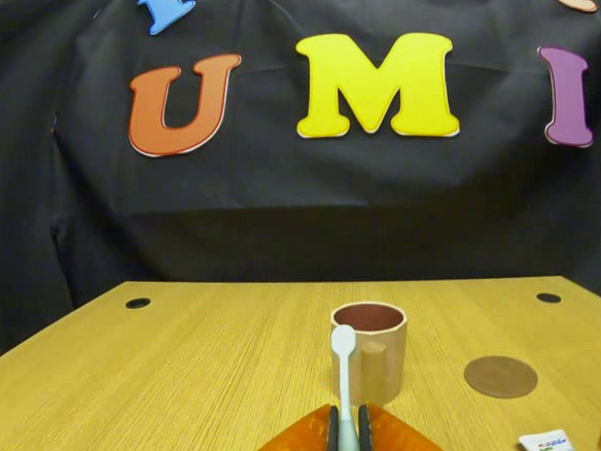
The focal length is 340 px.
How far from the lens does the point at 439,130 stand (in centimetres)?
61.7

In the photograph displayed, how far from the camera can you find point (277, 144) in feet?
2.21

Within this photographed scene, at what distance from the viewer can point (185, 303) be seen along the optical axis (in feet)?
1.94

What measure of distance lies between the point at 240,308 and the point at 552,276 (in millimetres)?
706

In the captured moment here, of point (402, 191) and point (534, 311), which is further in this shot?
point (402, 191)

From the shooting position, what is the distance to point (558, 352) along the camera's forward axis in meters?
0.29

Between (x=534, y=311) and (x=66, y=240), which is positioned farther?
(x=66, y=240)

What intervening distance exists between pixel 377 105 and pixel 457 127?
175 millimetres

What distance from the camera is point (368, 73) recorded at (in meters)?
0.64

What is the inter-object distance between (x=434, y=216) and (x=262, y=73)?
524mm

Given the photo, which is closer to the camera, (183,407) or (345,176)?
(183,407)

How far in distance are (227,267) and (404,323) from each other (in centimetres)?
51.4

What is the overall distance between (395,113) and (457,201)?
0.799 ft

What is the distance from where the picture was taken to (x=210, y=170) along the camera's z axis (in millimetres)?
691

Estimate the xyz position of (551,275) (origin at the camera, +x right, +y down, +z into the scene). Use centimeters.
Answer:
(58.9, 11.1, 60.7)

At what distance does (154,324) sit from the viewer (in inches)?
19.50

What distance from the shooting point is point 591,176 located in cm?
55.7

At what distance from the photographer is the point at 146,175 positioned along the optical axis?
0.71m

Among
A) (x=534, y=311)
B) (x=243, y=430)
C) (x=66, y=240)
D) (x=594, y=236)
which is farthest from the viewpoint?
(x=66, y=240)

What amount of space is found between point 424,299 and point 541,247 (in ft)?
1.17

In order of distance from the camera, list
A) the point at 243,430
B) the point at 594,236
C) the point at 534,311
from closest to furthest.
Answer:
the point at 243,430 → the point at 534,311 → the point at 594,236

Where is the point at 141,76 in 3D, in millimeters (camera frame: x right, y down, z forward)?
(-424, -456, 709)

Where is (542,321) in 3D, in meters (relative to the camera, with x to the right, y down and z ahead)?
(0.367, 0.154, 0.380)
